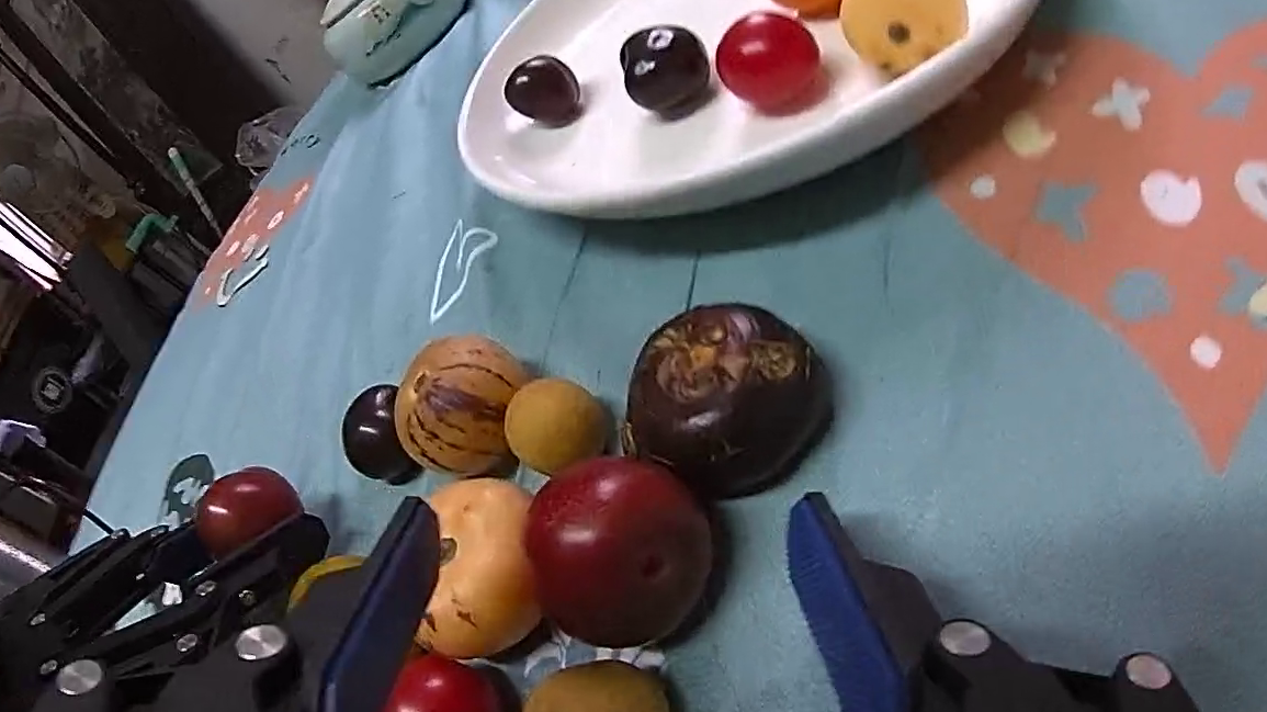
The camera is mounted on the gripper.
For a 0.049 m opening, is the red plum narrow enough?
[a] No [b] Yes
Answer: [b]
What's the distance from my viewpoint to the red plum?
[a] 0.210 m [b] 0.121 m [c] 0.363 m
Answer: [b]
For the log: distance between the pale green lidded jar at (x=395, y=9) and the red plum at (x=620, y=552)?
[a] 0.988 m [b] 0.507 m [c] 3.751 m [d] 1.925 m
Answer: [b]
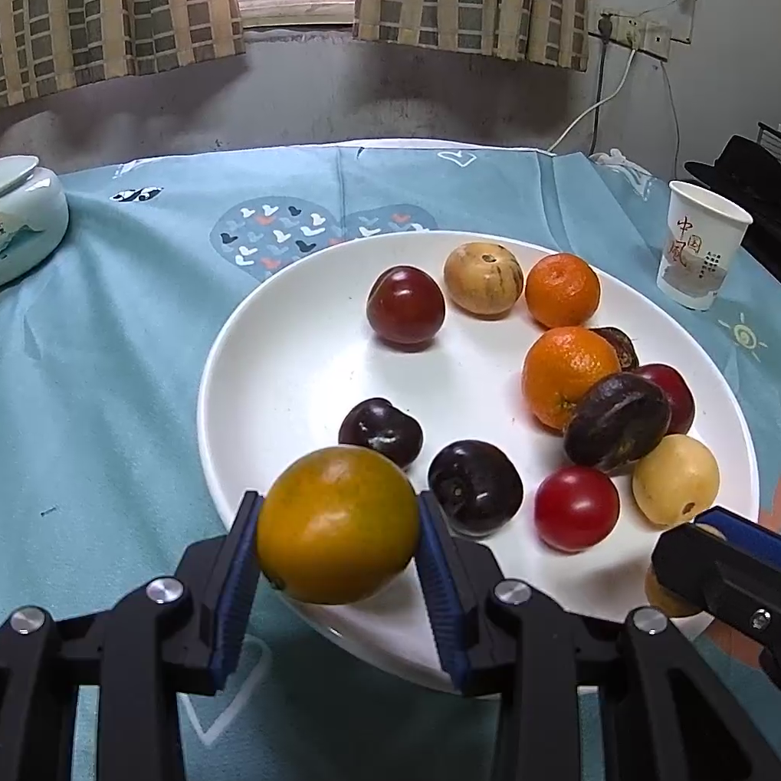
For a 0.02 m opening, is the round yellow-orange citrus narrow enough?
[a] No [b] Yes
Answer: [a]
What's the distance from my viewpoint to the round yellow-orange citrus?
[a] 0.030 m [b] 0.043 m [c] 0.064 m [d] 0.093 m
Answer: [d]
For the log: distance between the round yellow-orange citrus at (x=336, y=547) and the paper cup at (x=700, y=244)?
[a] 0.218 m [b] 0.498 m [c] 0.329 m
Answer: [c]
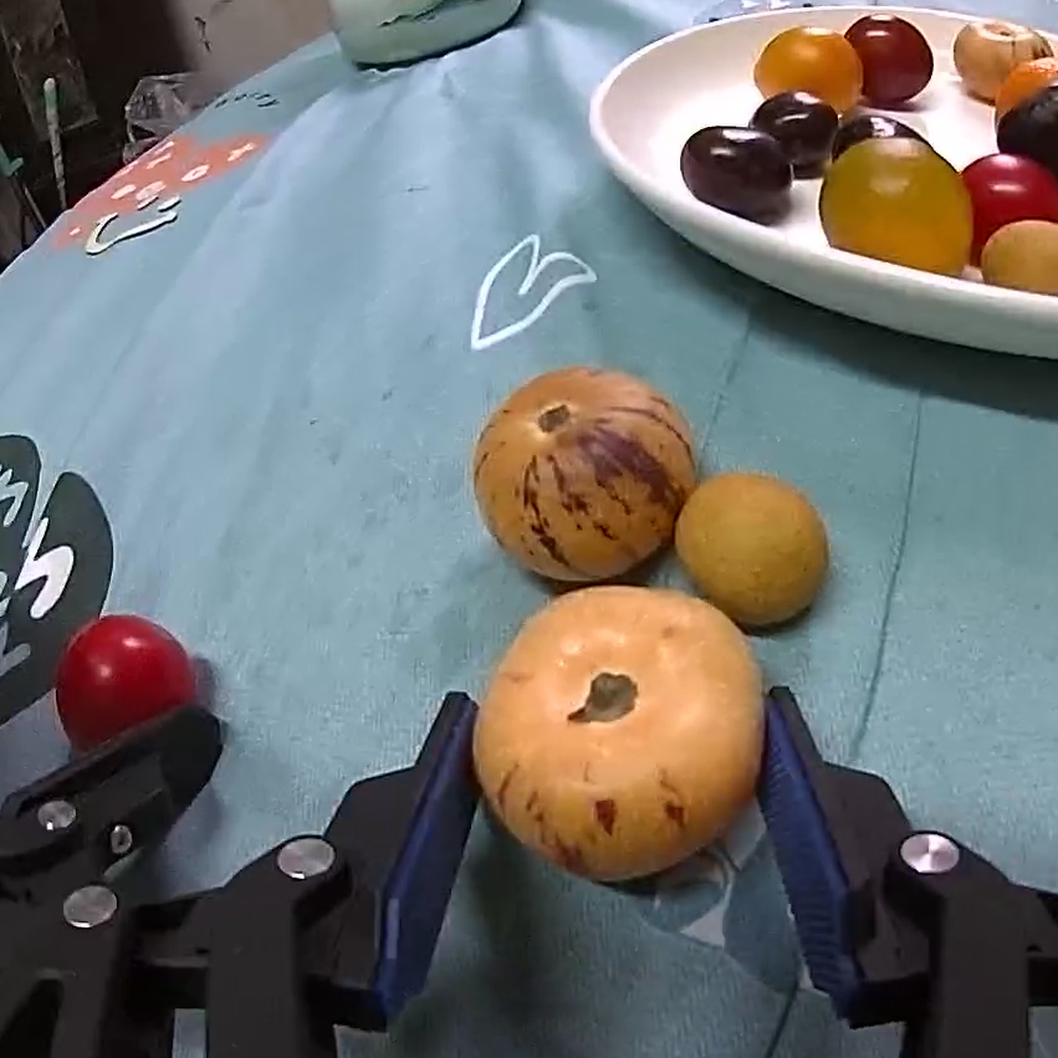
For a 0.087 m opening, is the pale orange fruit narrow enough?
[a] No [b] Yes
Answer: [b]
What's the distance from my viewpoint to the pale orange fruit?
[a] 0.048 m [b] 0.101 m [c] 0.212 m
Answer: [b]
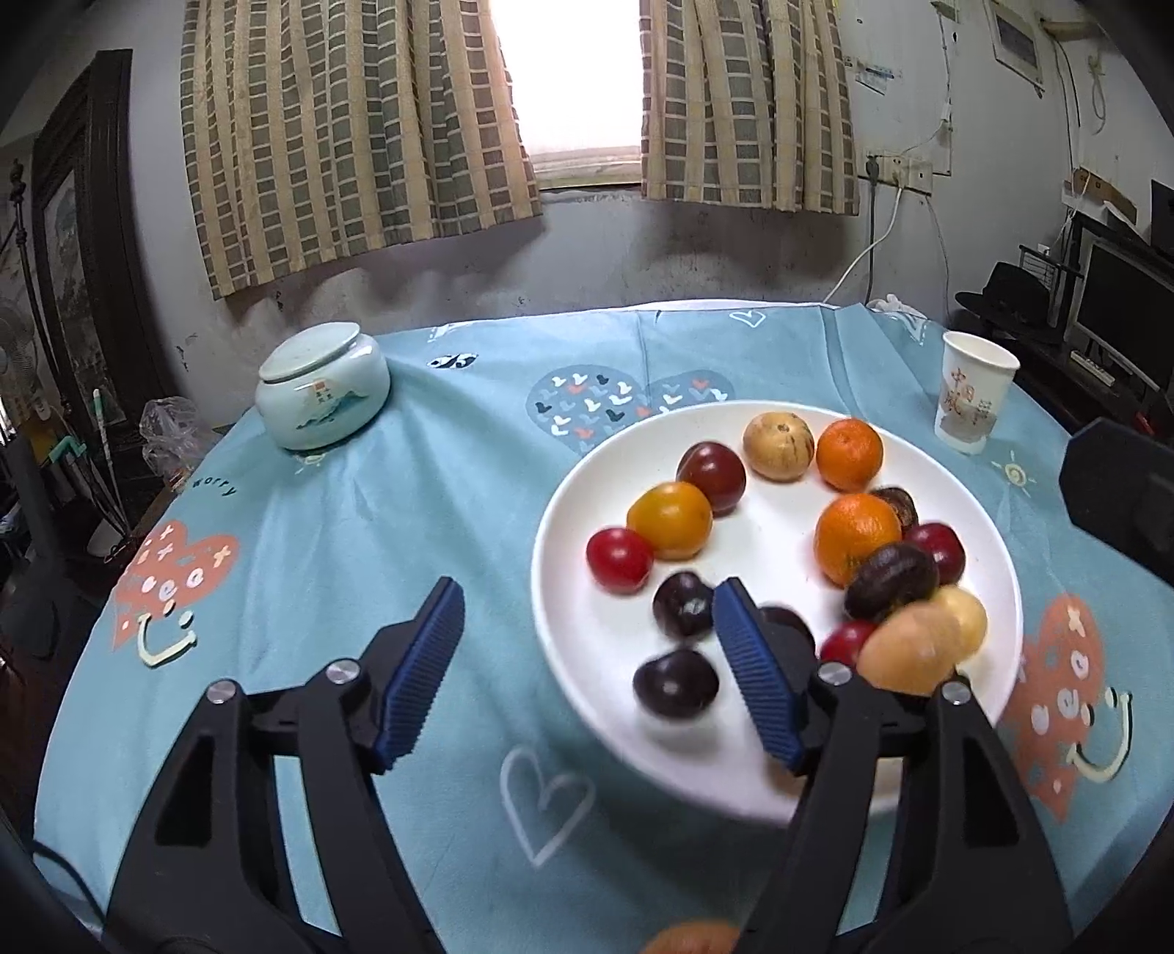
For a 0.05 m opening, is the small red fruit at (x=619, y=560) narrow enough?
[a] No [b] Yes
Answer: [b]
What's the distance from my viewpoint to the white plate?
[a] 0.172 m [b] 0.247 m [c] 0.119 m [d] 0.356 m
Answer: [b]
